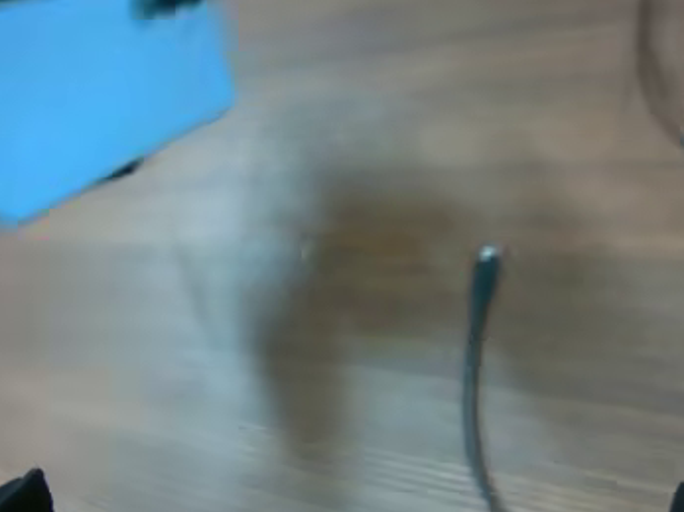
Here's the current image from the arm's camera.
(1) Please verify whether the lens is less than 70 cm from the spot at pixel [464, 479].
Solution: yep
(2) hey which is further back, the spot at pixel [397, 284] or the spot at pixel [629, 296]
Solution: the spot at pixel [397, 284]
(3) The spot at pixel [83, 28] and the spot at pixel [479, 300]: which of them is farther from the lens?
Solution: the spot at pixel [479, 300]
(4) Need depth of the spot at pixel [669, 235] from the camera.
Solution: around 33.9 cm
